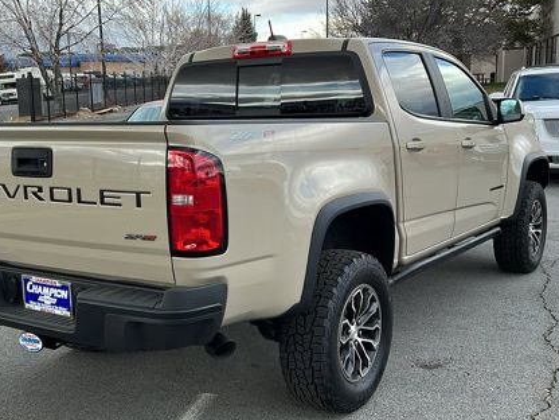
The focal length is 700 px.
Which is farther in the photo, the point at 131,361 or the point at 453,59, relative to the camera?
the point at 453,59

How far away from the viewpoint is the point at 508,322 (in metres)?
5.03

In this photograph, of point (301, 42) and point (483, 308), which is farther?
point (483, 308)

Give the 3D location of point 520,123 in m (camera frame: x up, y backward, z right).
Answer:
(0.72, -6.03, 2.00)

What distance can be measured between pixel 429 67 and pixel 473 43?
4337 cm

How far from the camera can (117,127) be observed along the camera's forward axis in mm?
2922

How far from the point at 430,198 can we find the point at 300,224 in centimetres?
150

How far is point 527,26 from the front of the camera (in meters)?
49.7

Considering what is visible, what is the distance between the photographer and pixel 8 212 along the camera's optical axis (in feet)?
10.7

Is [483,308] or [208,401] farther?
[483,308]

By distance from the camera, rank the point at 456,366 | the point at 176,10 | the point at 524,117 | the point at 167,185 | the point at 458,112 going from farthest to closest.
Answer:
the point at 176,10
the point at 524,117
the point at 458,112
the point at 456,366
the point at 167,185

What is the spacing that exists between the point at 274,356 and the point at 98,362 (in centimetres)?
111

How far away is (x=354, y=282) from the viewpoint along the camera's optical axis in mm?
3543

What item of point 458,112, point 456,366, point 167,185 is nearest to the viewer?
point 167,185

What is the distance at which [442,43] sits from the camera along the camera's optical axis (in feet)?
152

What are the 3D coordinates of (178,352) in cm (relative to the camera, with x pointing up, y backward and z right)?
(-92, -451, -66)

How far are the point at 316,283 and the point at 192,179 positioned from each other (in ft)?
3.14

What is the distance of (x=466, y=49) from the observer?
4602 cm

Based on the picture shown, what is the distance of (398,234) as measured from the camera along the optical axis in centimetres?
414

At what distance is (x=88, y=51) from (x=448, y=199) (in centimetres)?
3242

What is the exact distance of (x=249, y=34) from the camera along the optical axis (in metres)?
74.3

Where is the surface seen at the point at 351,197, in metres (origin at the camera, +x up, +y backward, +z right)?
(0.06, -3.58, 0.36)

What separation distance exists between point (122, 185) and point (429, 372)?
224 cm
